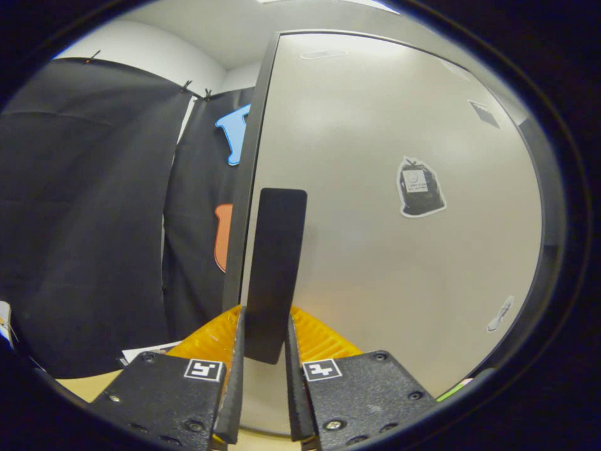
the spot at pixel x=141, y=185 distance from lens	27.4 in.
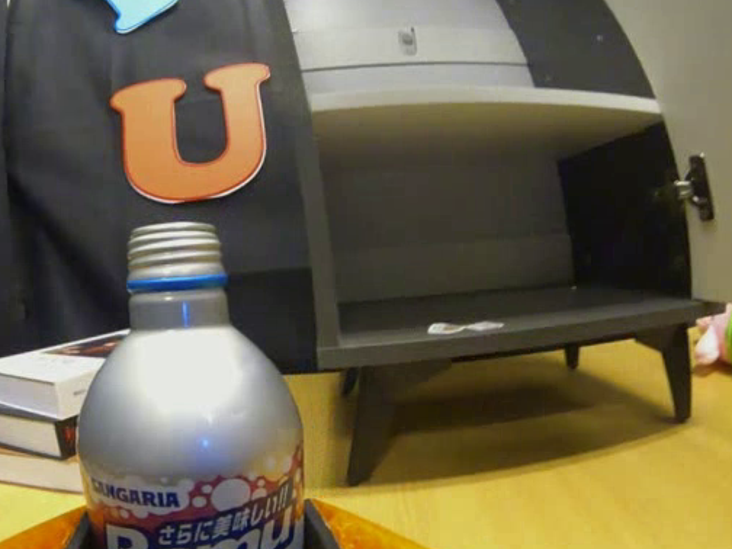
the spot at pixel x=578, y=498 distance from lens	11.2 in.
